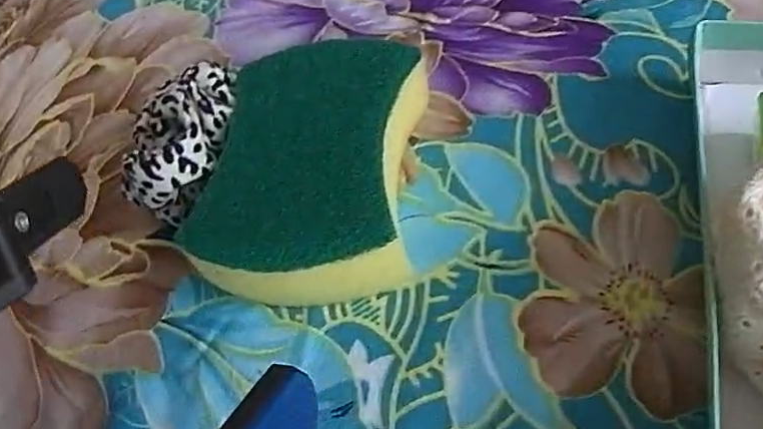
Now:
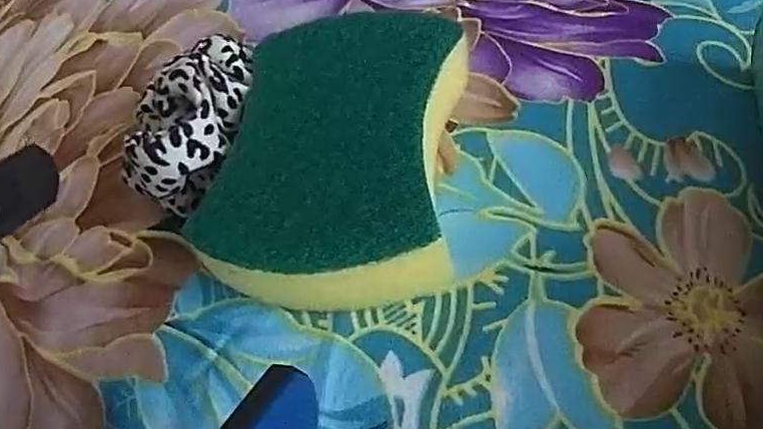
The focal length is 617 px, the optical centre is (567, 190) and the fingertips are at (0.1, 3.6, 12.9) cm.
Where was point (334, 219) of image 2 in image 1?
[306, 224]
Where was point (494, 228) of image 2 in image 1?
[448, 230]
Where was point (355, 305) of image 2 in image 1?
[327, 300]
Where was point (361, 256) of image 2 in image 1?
[329, 255]
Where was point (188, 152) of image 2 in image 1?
[180, 168]
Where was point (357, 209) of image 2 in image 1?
[326, 216]
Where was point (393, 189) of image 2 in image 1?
[355, 198]
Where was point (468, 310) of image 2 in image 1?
[424, 303]
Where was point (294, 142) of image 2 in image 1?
[273, 158]
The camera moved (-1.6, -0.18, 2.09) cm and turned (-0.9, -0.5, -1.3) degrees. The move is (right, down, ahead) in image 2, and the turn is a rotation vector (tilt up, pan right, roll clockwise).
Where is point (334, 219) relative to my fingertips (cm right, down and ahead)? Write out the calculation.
In image 1: (306, 224)
Lens distortion: too large to triangulate
Estimated depth ≈ 15.0 cm
Right of the camera ≈ -6.0 cm
Down from the camera ≈ 0.7 cm
From the fingertips = (right, down, depth) - fingertips = (-6.0, 0.7, 15.0) - (0.1, 3.6, 12.9) = (-6.1, -2.9, 2.1) cm
Between the fingers? no
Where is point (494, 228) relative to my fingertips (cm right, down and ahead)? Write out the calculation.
In image 1: (448, 230)
Lens distortion: small
With the camera's turn undone = (448, 230) rotated by (0.9, 0.5, 1.3) degrees = (453, 218)
Parallax in x = 453 - 494 = -41 px
Pixels from centre = 453 - 567 = -114 px
Depth = (focal length × move right - pixels from centre × move ahead) / parallax = (617 × (-1.6) - (-114) × 2.09) / (-41) = (-987.2 - (-238.26)) / (-41) = -748.94 / (-41) = 18.3 cm
Right of the camera = (x - centre x) × depth / focal length = (494 - 567) × 18.3 / 617 = -2.2 cm
Down from the camera = (y - centre y) × depth / focal length = (228 - 190) × 18.3 / 617 = 1.1 cm
From the fingertips = (right, down, depth) - fingertips = (-2.2, 1.1, 18.3) - (0.1, 3.6, 12.9) = (-2.3, -2.5, 5.4) cm
Between the fingers? no
